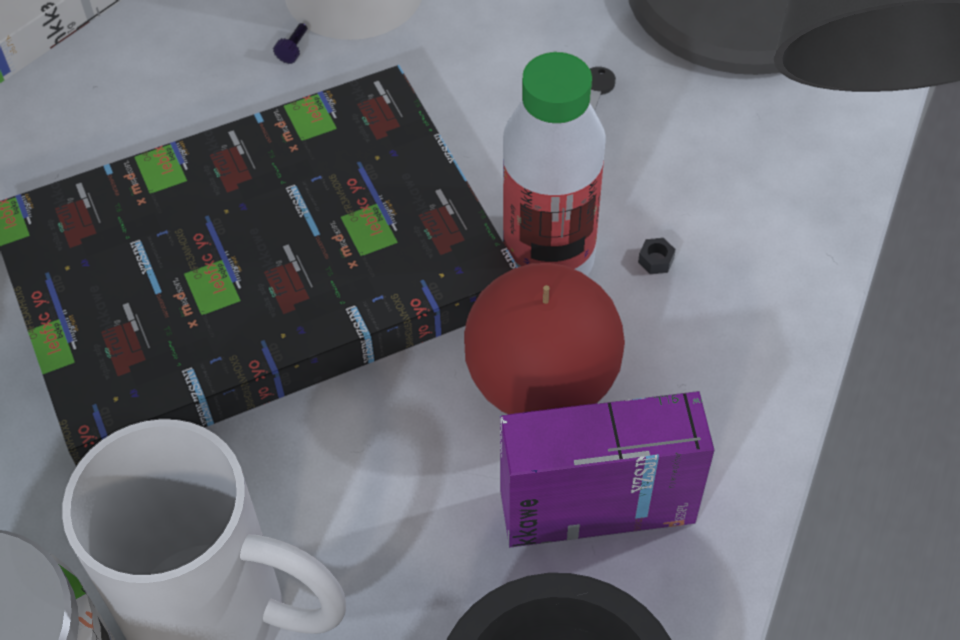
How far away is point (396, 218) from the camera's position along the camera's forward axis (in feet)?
2.33

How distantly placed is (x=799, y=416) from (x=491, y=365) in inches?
5.99

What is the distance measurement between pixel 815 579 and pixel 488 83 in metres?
0.95

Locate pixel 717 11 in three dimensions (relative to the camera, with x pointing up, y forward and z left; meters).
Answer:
(0.171, 0.792, -0.131)

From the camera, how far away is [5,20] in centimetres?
78.5

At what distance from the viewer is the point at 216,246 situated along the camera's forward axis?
2.299 ft

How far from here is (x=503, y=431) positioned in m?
0.59

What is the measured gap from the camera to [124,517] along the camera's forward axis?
0.58 metres

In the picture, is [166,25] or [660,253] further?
[166,25]

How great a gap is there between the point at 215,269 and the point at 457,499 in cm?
16.4

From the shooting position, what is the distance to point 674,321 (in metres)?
0.70

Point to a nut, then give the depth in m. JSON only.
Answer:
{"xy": [656, 248], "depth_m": 0.720}

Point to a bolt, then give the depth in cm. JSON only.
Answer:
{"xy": [289, 45], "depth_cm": 78.8}

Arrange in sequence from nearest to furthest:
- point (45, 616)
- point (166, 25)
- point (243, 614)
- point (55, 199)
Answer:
point (45, 616), point (243, 614), point (55, 199), point (166, 25)

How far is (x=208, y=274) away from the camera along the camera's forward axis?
692 millimetres

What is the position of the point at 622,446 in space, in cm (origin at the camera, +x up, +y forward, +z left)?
(-5.1, 58.3, -5.8)

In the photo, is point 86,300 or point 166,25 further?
point 166,25

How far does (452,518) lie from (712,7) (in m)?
0.33

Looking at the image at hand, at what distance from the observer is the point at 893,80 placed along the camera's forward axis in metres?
0.54
